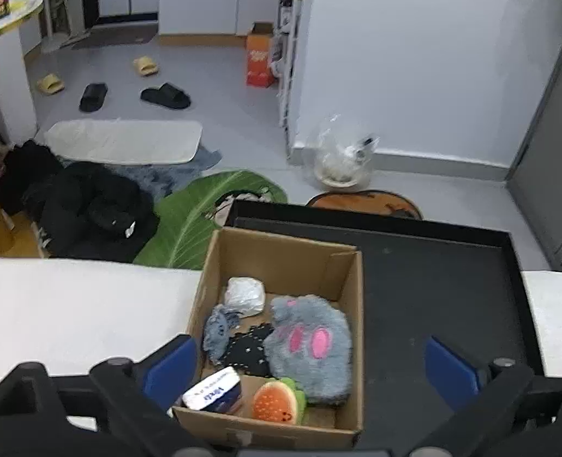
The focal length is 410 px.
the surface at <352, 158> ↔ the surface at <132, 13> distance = 212.3 cm
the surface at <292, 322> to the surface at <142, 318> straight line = 17.9 cm
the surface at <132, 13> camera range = 239.2 cm
